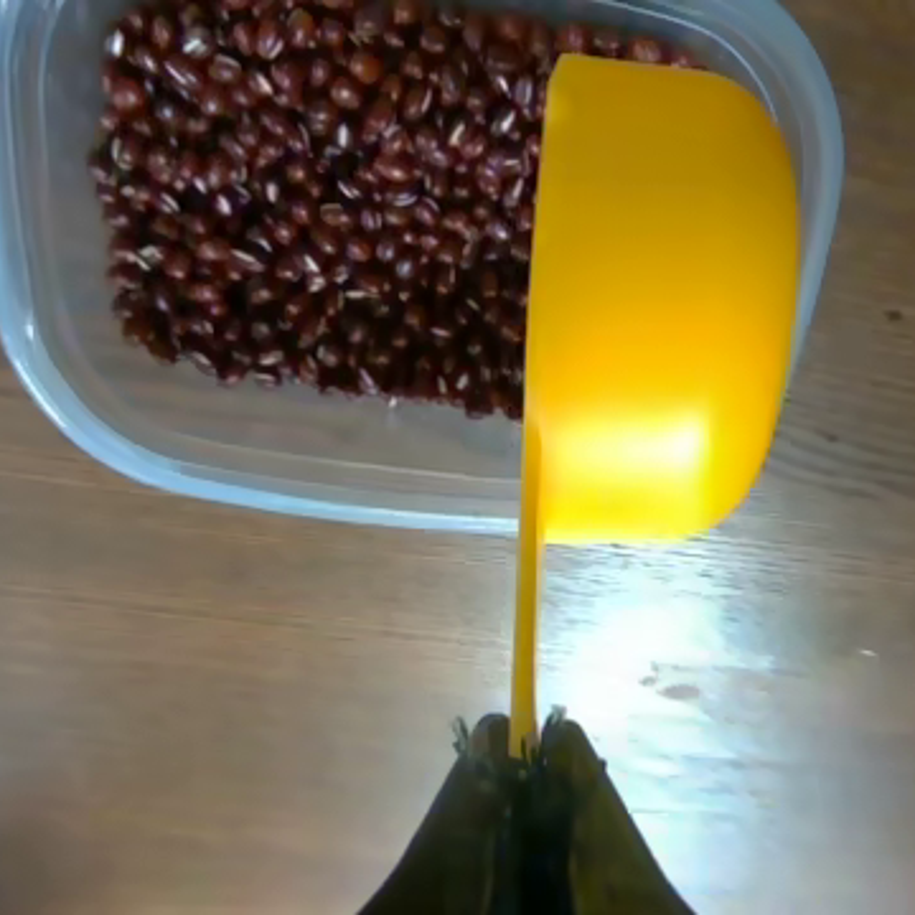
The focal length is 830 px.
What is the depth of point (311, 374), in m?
0.204
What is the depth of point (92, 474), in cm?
25.3
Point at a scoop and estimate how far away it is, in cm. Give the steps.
Position in the image: (667, 204)
Opposite edges: (527, 402), (775, 419)
Apparent size = √((775 − 527)² + (419 − 402)²) = 249 px
True size ≈ 3.2 cm
Depth = focal length × true size / apparent size = 830 × 3.2 / 249 = 10.7 cm
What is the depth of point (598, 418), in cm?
9.9
